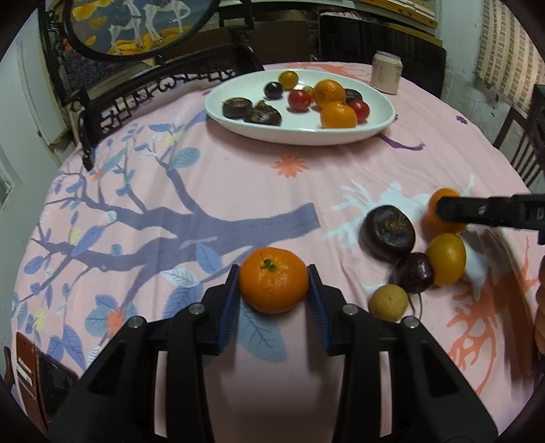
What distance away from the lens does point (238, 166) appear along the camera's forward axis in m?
0.196

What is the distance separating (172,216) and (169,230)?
0.014m

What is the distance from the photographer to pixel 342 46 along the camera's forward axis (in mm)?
1636

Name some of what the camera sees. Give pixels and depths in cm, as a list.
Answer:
- pink cotton tablecloth [238,177]: 18.6 cm
- glossy white oval plate [307,131]: 16.7 cm

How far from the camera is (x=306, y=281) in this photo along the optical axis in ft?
0.354

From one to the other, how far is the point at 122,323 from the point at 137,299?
0.95 inches

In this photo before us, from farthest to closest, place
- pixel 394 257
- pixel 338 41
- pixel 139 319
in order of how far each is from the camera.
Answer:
pixel 338 41, pixel 394 257, pixel 139 319

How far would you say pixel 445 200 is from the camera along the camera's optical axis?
0.384 ft

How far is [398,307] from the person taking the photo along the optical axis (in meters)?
0.095

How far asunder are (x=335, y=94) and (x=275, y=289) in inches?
9.45

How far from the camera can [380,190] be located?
0.562 feet

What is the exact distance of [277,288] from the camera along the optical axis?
99 millimetres

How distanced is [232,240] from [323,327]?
0.302 feet

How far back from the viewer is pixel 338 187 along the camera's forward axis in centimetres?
17.4

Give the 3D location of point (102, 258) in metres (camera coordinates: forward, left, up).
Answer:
(0.141, 0.156, -0.038)

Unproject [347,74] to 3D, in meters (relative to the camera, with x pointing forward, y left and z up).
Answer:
(0.415, -0.188, 0.358)

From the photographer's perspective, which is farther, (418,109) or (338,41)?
(338,41)

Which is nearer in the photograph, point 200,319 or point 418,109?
point 200,319
